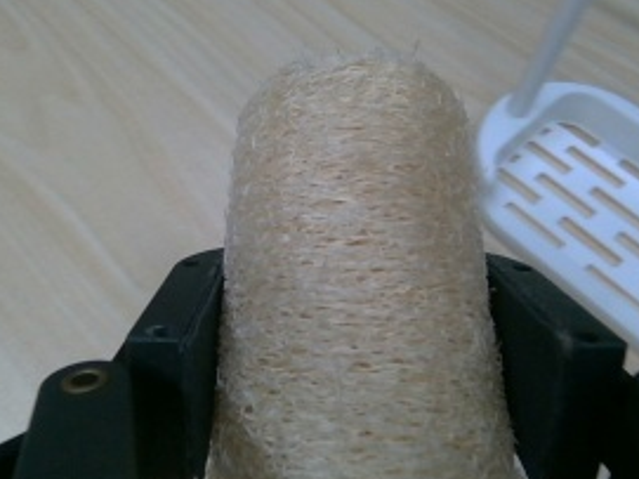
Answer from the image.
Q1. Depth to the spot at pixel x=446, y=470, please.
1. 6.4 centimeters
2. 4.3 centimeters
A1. 1

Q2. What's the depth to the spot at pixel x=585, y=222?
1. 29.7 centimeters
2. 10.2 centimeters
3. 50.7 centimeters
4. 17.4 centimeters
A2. 4

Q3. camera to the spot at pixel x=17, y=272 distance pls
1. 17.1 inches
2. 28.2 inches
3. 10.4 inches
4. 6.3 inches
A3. 4

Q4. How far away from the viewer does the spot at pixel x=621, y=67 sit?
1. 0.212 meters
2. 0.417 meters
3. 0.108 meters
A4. 1

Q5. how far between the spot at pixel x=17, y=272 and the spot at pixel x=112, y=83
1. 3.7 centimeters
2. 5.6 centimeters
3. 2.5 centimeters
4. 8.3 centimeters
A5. 4

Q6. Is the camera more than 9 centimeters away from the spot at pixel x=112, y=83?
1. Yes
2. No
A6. 1

